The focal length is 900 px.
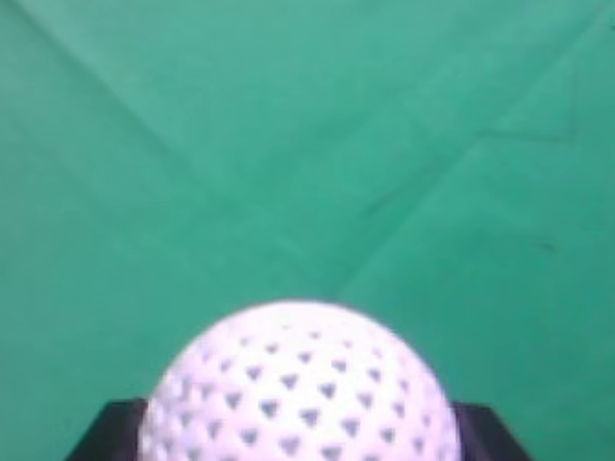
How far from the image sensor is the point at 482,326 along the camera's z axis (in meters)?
0.29

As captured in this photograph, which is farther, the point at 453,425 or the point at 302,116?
the point at 302,116

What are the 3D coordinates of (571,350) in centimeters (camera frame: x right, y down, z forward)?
(8.6, 3.9, 29.6)

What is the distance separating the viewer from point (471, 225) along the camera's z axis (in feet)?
0.97

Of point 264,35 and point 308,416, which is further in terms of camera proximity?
point 264,35

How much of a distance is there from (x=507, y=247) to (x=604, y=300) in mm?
36

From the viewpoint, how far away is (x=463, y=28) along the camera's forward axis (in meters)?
0.30

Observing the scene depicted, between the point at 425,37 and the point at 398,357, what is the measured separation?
0.21m

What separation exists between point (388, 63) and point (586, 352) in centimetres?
11.5

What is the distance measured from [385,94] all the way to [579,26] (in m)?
0.07

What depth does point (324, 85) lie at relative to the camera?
29.5 centimetres

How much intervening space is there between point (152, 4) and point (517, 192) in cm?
13.4

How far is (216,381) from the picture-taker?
10.2 cm

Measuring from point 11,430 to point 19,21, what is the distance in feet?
0.42

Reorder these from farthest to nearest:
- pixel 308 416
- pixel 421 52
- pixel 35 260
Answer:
pixel 421 52 → pixel 35 260 → pixel 308 416

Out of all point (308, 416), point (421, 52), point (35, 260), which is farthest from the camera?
point (421, 52)

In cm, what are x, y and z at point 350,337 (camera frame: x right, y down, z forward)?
(0.5, 1.3, 10.7)

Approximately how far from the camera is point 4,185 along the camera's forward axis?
0.28m

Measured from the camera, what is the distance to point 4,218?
279mm

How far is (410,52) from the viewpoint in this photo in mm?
300

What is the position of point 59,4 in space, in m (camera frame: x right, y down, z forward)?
(-0.079, -0.072, 0.288)

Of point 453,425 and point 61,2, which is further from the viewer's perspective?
point 61,2

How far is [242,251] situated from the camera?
0.940 feet
